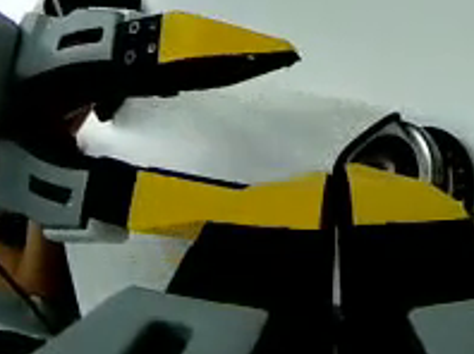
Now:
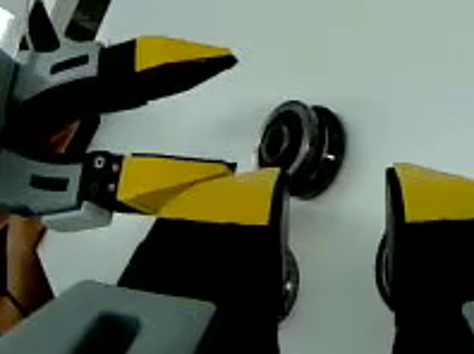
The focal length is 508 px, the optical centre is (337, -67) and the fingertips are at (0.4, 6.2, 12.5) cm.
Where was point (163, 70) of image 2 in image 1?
[193, 64]
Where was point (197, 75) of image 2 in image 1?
[241, 71]
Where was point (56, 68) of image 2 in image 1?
[65, 41]
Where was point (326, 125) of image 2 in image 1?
[449, 152]
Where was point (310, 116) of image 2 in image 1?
[424, 142]
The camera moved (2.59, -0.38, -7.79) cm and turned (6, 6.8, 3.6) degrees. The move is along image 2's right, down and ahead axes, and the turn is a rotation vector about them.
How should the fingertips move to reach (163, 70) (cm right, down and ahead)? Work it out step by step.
In image 1: (193, 64)
Lens distortion: large, but it has little effect on this depth
Without the rotation = (193, 64) rotated by (-6, -6.8, -3.6) degrees = (130, 141)
Parallax in y = 141 − 70 = 71 px
Pixels from centre = 141 − (-67) = 208 px
Depth = (focal length × move down − pixels from centre × move ahead) / parallax = (508 × (-0.38) − 208 × (-7.79)) / 71 = (-193.04 − (-1620.32)) / 71 = 1427.28 / 71 = 20.1 cm
Right of the camera ≈ -7.4 cm
Down from the camera ≈ 5.8 cm
From the fingertips = (right, down, depth) − fingertips = (-7.4, 5.8, 20.1) − (0.4, 6.2, 12.5) = (-7.8, -0.4, 7.6) cm
Would the fingertips close on that exact spot? no
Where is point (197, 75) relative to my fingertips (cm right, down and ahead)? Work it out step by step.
In image 1: (241, 71)
Lens distortion: large, but it has little effect on this depth
Without the rotation = (241, 71) rotated by (-6, -6.8, -3.6) degrees = (183, 143)
Parallax in y = 143 − 75 = 68 px
Pixels from centre = 143 − (-67) = 210 px
Depth = (focal length × move down − pixels from centre × move ahead) / parallax = (508 × (-0.38) − 210 × (-7.79)) / 68 = (-193.04 − (-1635.9)) / 68 = 1442.86 / 68 = 21.2 cm
Right of the camera ≈ -6.2 cm
Down from the camera ≈ 6.3 cm
From the fingertips = (right, down, depth) − fingertips = (-6.2, 6.3, 21.2) − (0.4, 6.2, 12.5) = (-6.6, 0.1, 8.7) cm
Would the fingertips close on that exact spot? no
